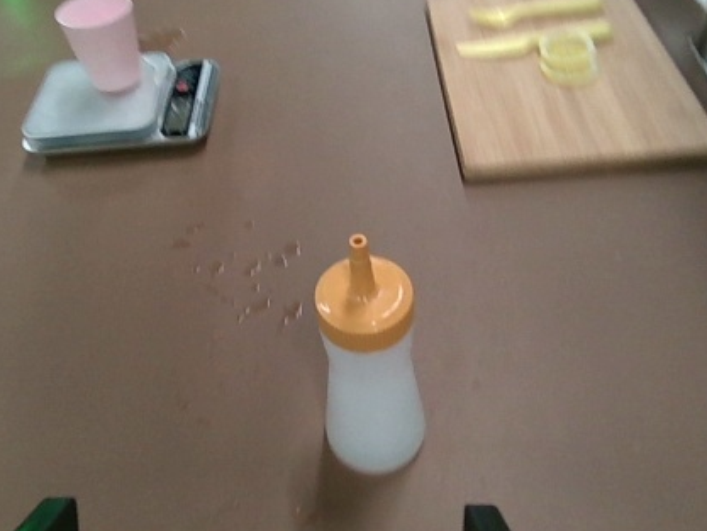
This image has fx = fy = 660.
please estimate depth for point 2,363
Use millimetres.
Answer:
529 millimetres
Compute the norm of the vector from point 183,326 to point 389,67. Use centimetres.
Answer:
40 centimetres
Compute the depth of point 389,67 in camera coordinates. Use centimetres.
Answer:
77 centimetres
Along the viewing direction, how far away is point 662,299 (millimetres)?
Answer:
531 millimetres
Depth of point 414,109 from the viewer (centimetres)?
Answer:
71 centimetres
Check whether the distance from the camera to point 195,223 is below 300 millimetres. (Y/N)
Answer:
N
